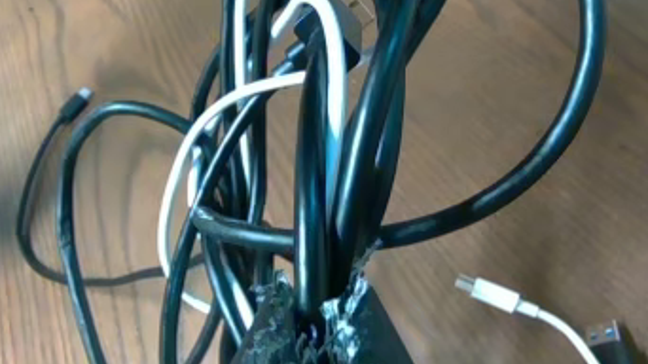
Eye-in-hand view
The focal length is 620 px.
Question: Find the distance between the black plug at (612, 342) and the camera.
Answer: Roughly 0.243 meters.

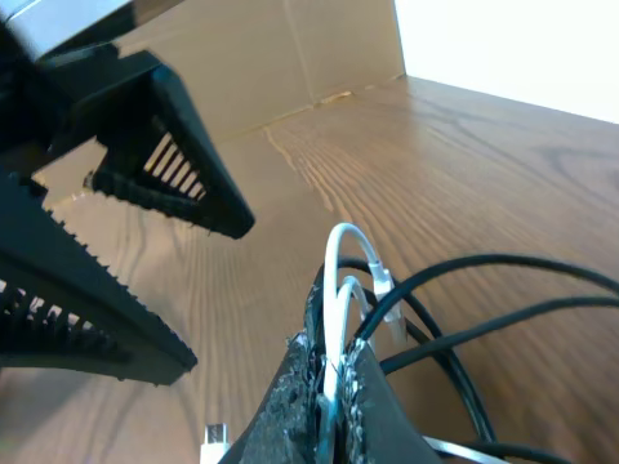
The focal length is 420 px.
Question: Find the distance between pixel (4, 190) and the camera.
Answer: Roughly 0.099 meters.

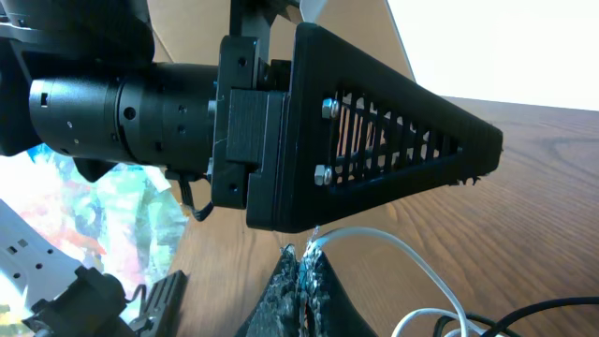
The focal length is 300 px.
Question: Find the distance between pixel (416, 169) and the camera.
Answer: Roughly 0.104 meters.

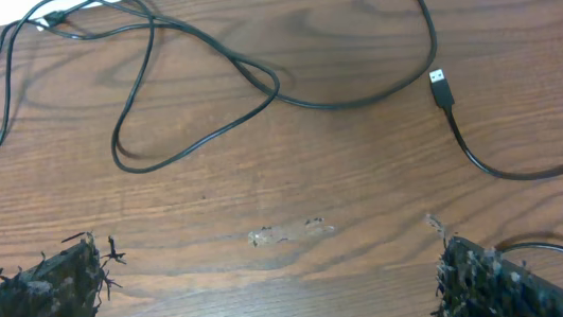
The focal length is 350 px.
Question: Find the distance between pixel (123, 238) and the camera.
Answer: Roughly 0.339 meters.

